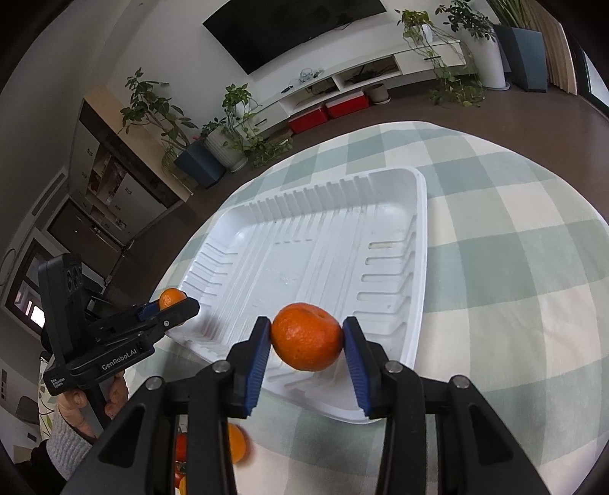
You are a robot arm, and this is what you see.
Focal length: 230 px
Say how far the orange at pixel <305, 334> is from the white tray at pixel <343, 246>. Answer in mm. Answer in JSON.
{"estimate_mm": 124}
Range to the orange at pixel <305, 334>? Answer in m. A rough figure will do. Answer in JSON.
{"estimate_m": 0.10}
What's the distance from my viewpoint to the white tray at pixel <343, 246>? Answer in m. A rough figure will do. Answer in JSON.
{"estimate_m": 0.21}
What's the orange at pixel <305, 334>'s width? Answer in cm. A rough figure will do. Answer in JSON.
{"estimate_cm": 3}
